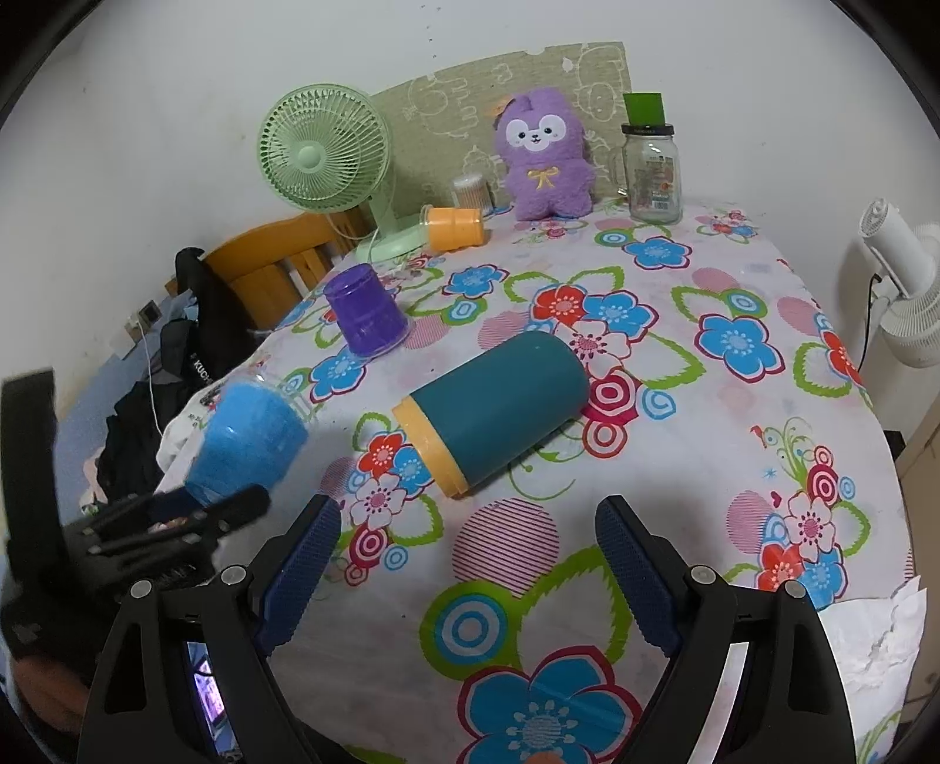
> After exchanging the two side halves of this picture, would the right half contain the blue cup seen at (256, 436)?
Yes.
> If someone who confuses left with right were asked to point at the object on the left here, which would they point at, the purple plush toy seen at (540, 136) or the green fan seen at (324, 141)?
The purple plush toy.
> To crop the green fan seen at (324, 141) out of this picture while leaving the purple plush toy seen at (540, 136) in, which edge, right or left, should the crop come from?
Left.
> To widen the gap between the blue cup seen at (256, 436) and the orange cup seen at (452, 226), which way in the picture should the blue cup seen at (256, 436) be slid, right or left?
Left.
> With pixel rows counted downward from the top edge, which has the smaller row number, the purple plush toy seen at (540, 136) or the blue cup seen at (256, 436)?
The purple plush toy.
